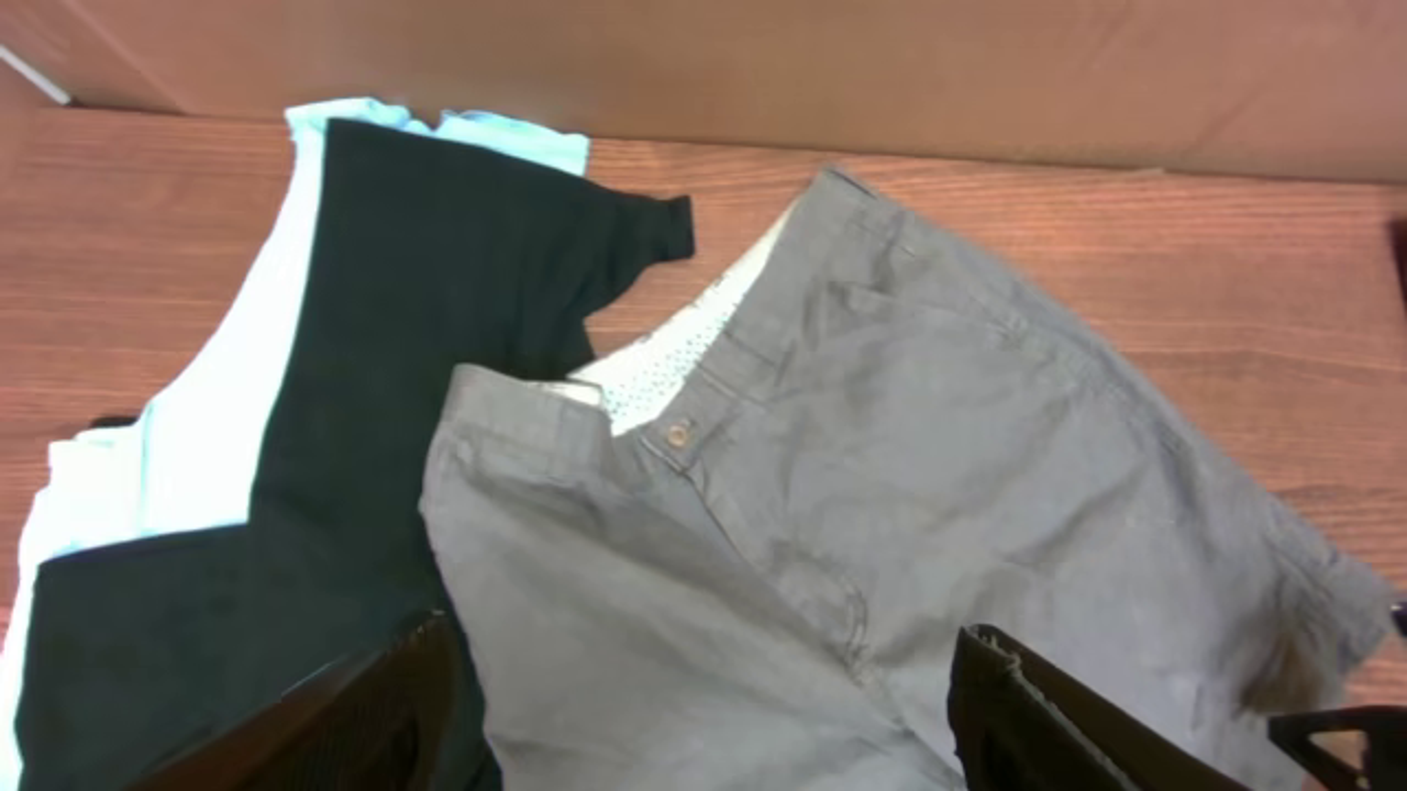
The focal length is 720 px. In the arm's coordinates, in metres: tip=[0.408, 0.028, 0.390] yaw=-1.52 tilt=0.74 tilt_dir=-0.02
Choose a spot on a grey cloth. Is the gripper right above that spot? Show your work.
Grey cloth: at (915, 471)
Spot straight below the gripper: (666, 616)
Gap right in the image ≈ 0.176 m
Gap up in the image ≈ 0.102 m
Image right, in the arm's axes = (cos(yaw), sin(yaw)) = (cos(-1.52), sin(-1.52)) = (0.051, -0.999)
Image up, in the arm's axes = (-sin(yaw), cos(yaw)) = (0.999, 0.051)
Move = gap right · image right + gap up · image up = 0.176 · (0.051, -0.999) + 0.102 · (0.999, 0.051) = (0.111, -0.171) m
Goal = tip + move = (0.408, 0.028) + (0.111, -0.171) = (0.519, -0.143) m
Length of the move = √(0.111² + (-0.171)²) = 0.204 m
Lined up (within 0.02 m)? 0.204 ≥ 0.02, so no
